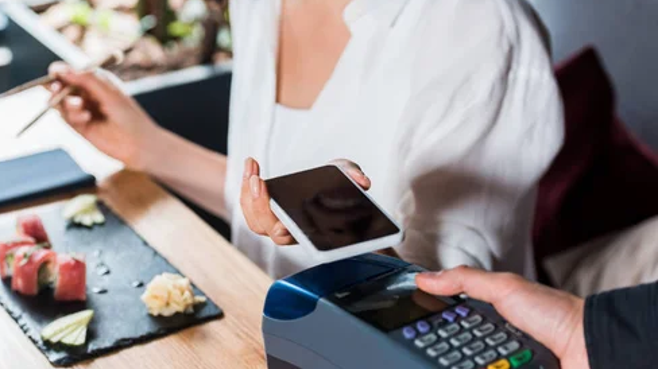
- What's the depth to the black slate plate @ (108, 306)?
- about 47.8 in
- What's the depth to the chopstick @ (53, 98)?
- about 56.5 in
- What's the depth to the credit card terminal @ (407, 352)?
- about 37.2 in
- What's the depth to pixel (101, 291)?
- about 48.6 in
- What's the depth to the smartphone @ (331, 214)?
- about 41.0 in
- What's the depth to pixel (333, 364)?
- about 38.9 in
